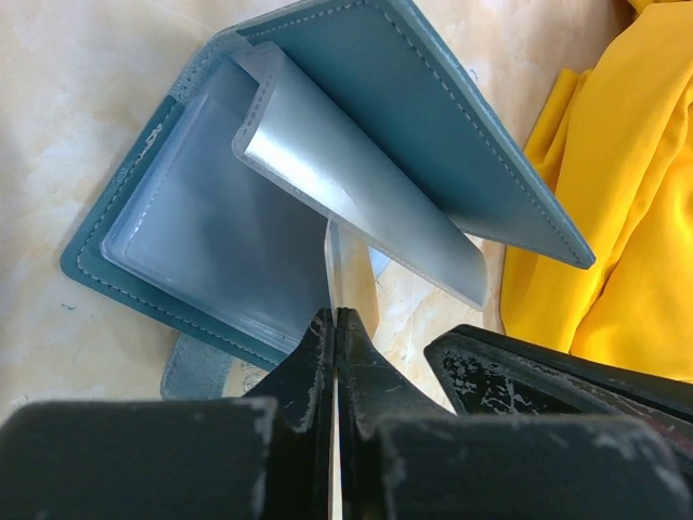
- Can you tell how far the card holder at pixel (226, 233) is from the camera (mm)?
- 143 millimetres
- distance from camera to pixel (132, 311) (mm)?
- 138 millimetres
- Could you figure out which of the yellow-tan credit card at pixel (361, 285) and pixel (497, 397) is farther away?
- the yellow-tan credit card at pixel (361, 285)
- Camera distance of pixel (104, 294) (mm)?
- 131 millimetres
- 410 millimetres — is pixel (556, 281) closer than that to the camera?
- yes
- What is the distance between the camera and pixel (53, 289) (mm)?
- 124 millimetres
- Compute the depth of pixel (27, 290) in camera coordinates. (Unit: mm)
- 121 millimetres
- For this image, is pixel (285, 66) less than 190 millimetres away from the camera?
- yes
